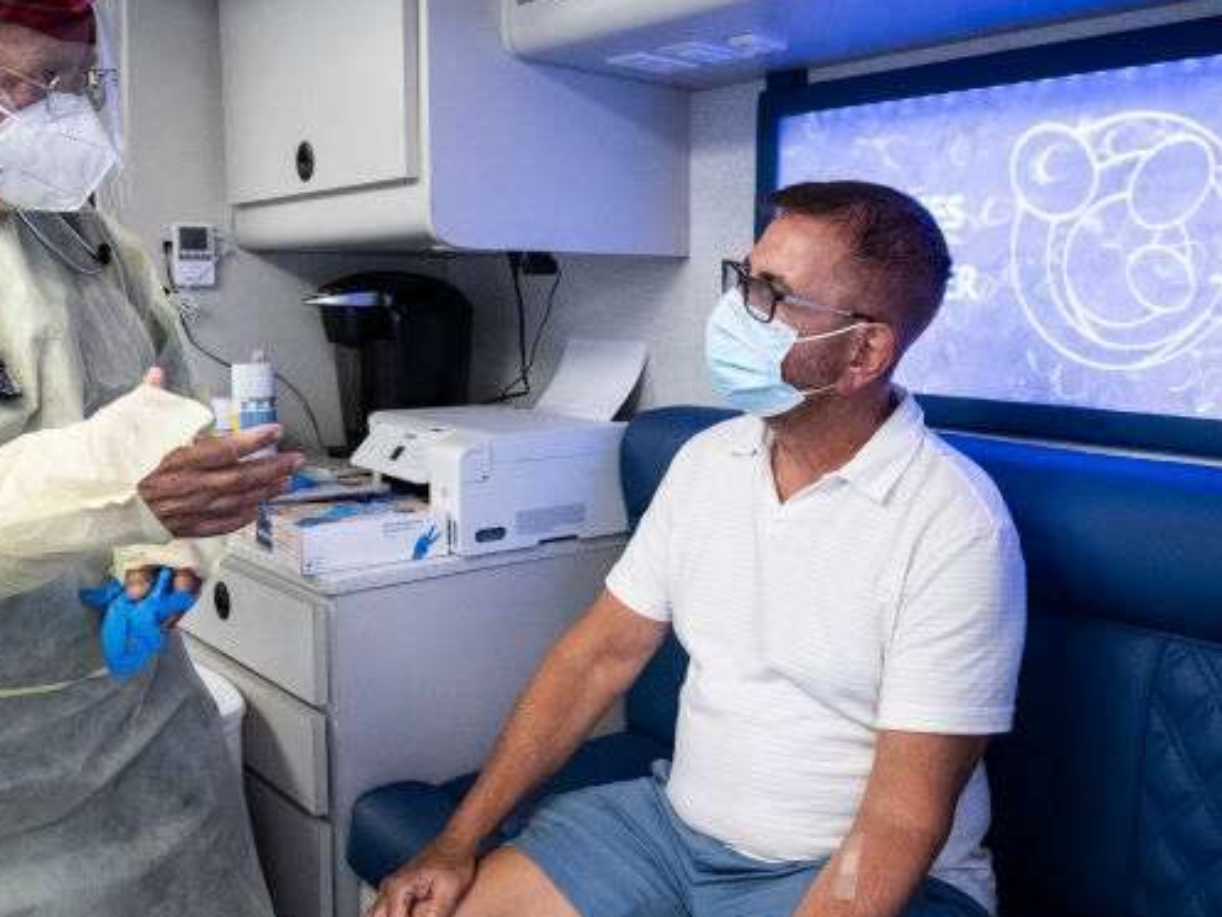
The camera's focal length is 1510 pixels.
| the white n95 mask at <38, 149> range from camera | 124.1 cm |
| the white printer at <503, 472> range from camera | 187.6 cm |
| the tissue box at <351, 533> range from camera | 178.3 cm |
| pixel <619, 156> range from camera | 200.3 cm |
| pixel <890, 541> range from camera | 136.2 cm |
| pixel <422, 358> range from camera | 230.5 cm |
